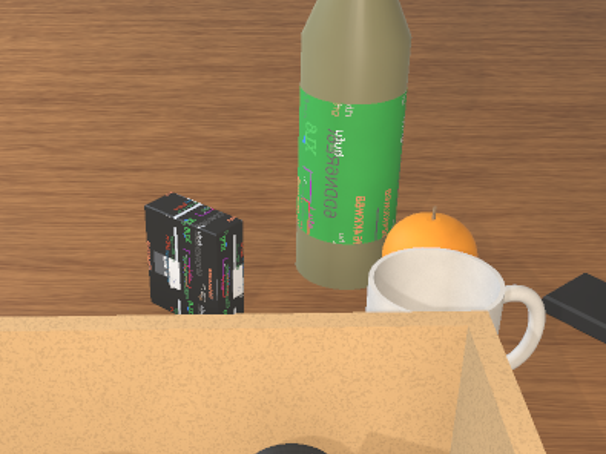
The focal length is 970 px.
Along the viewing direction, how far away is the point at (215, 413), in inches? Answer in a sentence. The distance between the lens and the point at (215, 413) is 20.0 inches.
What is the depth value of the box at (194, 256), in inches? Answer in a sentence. The distance between the lens and the box at (194, 256) is 26.1 inches.
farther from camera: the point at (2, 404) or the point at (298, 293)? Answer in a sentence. Of the two, the point at (2, 404) and the point at (298, 293), the farther is the point at (298, 293).
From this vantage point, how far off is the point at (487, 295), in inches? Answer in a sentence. The distance from the camera to the point at (487, 295) is 23.4 inches.
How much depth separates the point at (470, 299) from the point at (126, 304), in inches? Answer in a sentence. Relative to the camera, the point at (126, 304) is deeper than the point at (470, 299) by 4.0 inches.
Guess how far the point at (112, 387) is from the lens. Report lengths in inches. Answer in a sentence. The camera sees the point at (112, 387) at a depth of 19.5 inches.
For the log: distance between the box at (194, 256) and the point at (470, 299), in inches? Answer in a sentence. Taking depth into account, the box at (194, 256) and the point at (470, 299) are 7.4 inches apart.
